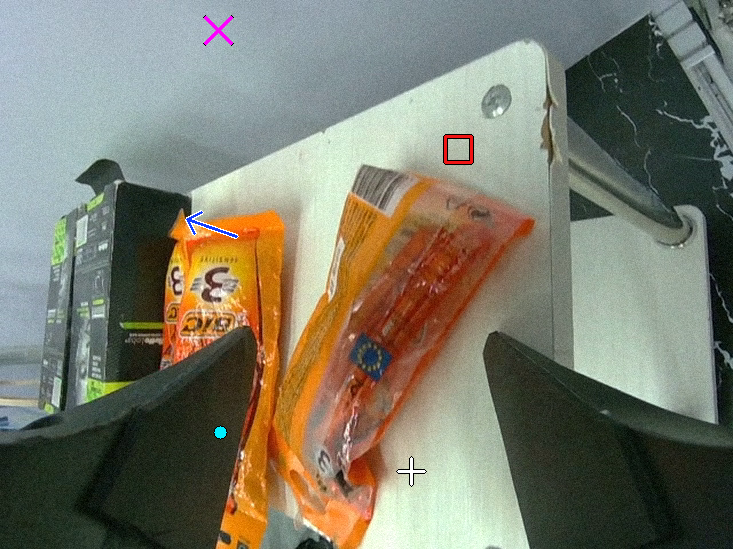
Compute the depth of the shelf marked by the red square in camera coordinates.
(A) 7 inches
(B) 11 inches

A

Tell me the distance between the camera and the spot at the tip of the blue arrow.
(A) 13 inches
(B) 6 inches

A

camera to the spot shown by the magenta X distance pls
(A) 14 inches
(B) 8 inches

A

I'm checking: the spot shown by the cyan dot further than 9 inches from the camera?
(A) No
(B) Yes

A

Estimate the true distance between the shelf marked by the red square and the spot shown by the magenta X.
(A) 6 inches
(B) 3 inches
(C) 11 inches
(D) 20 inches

C

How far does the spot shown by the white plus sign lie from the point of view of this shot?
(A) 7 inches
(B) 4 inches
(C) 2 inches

A

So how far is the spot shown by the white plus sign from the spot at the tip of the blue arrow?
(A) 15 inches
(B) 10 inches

B

